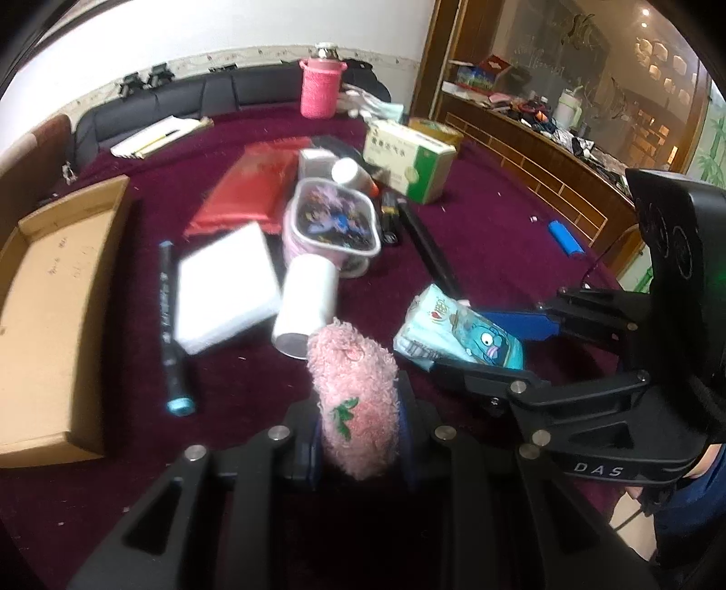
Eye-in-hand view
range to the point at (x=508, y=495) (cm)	5.9
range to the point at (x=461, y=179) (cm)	39.3
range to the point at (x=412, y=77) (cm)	142.7
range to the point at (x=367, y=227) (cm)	21.3
